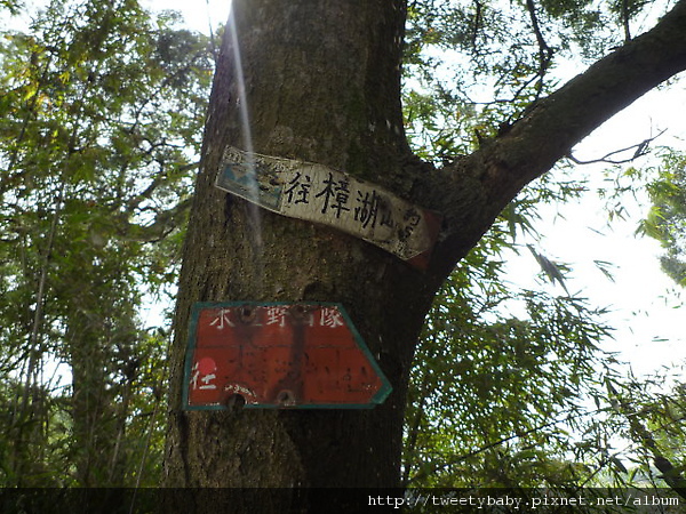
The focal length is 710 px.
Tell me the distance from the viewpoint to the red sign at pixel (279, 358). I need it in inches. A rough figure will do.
Approx. 38 in
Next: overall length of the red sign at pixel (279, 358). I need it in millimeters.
Approx. 260 mm
